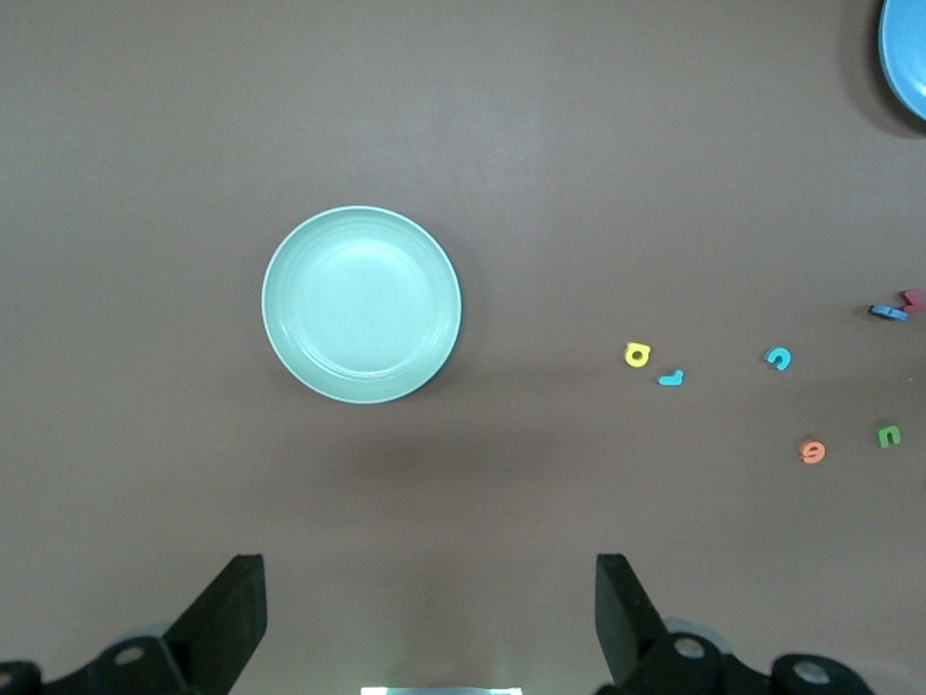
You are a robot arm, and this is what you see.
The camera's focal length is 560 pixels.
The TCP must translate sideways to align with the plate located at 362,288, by 9.8 cm left.
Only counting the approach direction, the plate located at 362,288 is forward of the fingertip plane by 41.8 cm.
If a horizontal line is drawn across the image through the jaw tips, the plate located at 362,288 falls above it.
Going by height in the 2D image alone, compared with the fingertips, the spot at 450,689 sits lower.
